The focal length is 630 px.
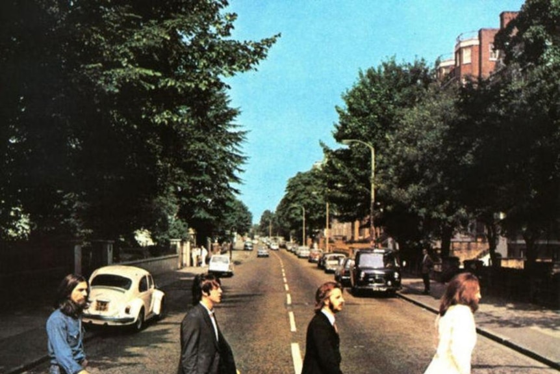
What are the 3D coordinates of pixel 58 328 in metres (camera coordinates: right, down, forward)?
(-1.95, 1.25, 5.58)

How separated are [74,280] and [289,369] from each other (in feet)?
20.2

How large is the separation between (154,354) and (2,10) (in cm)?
790

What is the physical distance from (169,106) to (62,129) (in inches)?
166

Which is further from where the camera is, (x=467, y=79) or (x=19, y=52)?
(x=467, y=79)

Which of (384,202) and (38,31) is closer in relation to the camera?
(38,31)

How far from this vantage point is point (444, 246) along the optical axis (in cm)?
3981

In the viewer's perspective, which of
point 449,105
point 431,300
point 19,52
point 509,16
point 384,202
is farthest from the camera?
point 509,16

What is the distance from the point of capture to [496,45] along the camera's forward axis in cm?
2214

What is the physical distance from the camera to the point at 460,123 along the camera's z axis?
24812mm

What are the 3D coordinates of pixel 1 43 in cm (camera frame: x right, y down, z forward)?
(-617, -317, 1405)

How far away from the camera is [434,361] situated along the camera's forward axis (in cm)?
510

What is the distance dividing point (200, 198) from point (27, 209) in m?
31.3

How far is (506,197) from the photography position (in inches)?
851

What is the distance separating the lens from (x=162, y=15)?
815 inches

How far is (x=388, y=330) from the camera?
54.8 feet

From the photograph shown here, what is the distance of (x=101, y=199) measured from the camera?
26.9m

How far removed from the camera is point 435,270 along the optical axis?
138 feet

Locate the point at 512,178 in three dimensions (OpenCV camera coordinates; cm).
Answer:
(804, -29, 2194)

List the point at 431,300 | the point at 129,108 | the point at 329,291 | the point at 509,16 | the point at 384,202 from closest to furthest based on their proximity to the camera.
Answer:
the point at 329,291 → the point at 129,108 → the point at 431,300 → the point at 384,202 → the point at 509,16

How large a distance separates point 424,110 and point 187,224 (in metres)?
28.0

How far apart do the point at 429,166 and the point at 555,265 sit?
1514cm

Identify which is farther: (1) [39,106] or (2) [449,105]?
(2) [449,105]
